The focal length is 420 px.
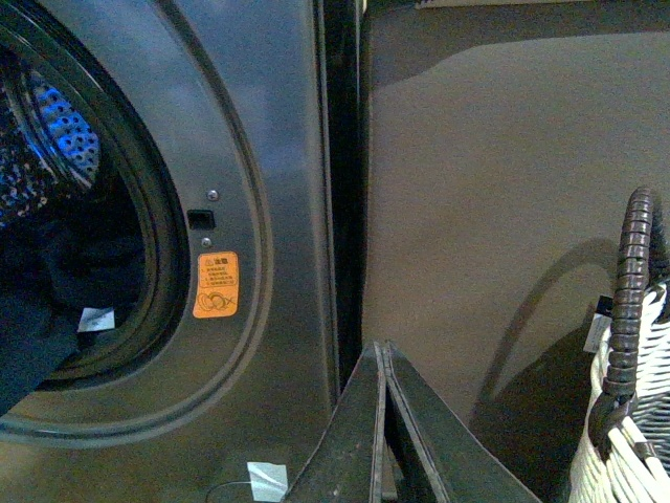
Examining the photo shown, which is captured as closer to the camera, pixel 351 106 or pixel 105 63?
pixel 105 63

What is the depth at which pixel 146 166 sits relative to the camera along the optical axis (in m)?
0.272

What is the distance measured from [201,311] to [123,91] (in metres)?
0.169

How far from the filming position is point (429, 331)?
1.150ft

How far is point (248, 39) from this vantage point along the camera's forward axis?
0.226m

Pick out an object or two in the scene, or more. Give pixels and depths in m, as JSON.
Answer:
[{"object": "wicker basket", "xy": [628, 420], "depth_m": 0.178}]

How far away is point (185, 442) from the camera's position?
41.6 cm

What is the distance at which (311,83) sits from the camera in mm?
239

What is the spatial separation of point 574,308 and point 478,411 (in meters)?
0.135

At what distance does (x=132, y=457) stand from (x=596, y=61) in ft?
1.732

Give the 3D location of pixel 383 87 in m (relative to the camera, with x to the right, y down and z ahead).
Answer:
(0.030, -0.104, 0.257)

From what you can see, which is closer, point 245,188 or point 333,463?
point 333,463

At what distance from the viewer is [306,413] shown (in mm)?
383

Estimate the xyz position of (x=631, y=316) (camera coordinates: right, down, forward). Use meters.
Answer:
(0.131, 0.027, 0.183)

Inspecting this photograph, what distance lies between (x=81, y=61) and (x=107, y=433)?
0.357 m

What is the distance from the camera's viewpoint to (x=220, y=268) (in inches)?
12.28

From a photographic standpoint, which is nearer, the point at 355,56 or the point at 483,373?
the point at 355,56

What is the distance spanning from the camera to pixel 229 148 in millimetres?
261
